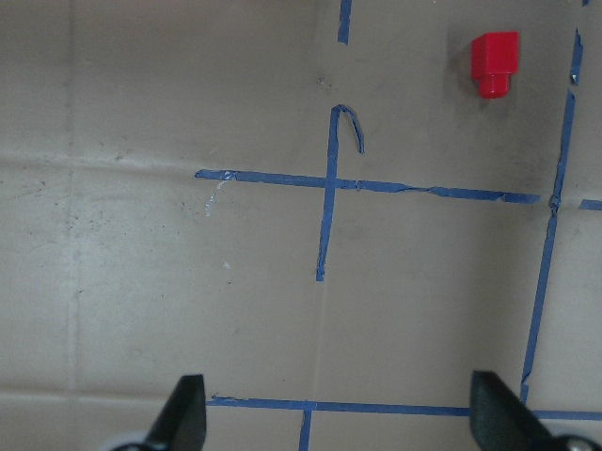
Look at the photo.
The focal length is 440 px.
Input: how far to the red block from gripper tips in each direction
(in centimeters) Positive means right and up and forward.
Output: [16.2, 19.1, 26.2]
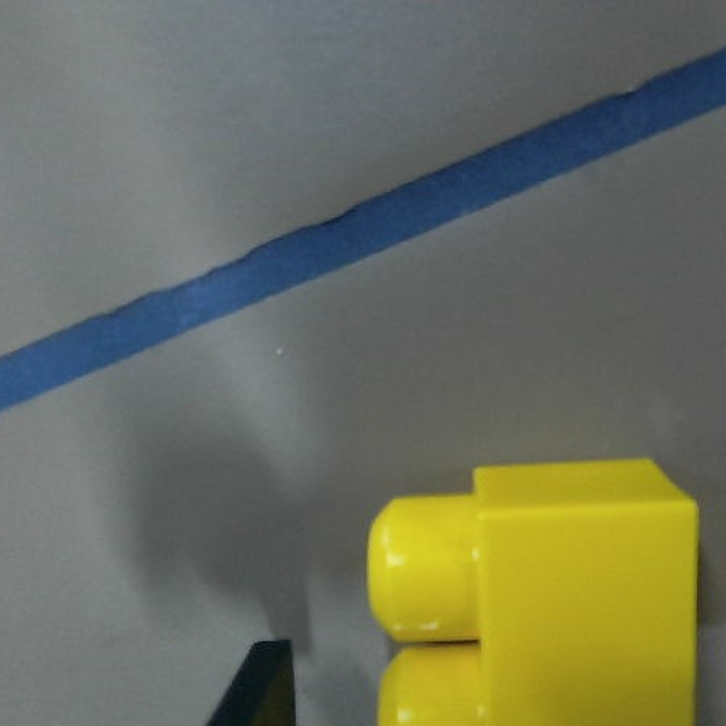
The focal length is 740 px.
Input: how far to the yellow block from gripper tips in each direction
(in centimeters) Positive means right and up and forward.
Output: [0.4, 2.9, -2.6]
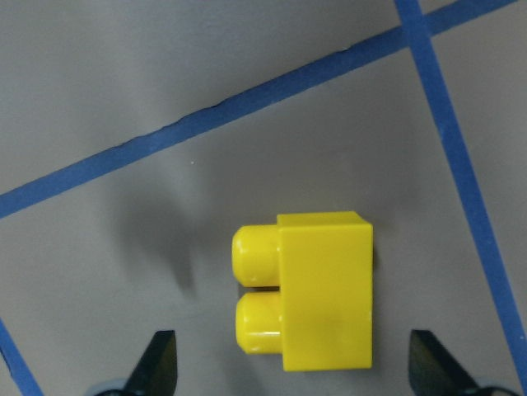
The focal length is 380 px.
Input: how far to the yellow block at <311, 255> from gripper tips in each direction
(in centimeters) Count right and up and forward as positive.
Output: [0.6, 3.5, -0.2]
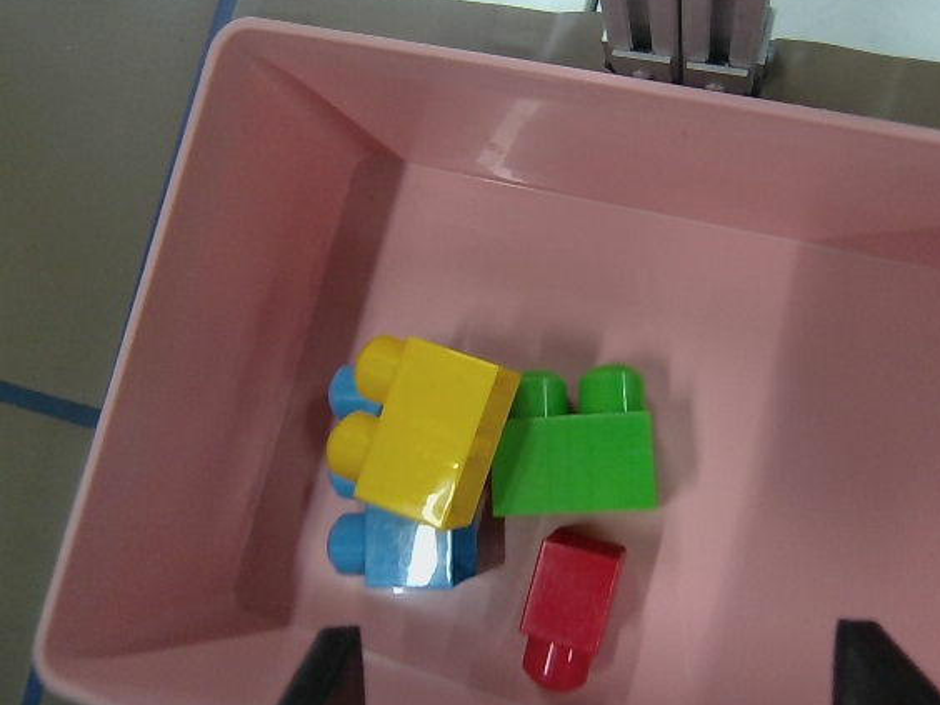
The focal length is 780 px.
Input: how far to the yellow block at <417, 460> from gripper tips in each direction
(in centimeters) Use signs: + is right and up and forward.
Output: [-5.5, 0.9, 11.9]
